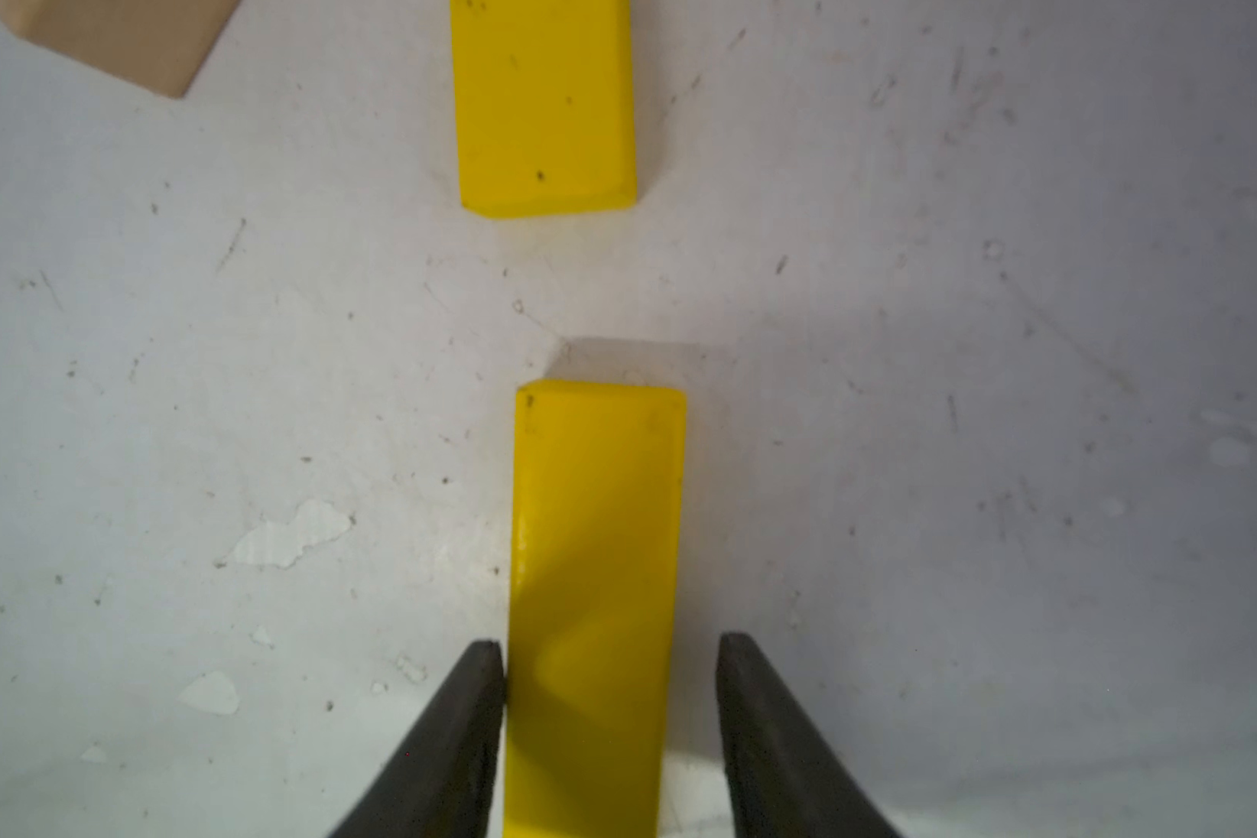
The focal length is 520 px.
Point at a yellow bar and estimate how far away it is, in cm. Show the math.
Location: (601, 438)
Edge pixels: (510, 610), (673, 617)
Span in pixels = √((673 − 510)² + (617 − 610)²) = 163 px
Physical span ≈ 2.9 cm
Depth = focal length × physical span / span in pixels = 520 × 2.9 / 163 = 9.3 cm
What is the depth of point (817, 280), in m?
0.096
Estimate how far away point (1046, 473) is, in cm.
9.1
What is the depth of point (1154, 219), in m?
0.085
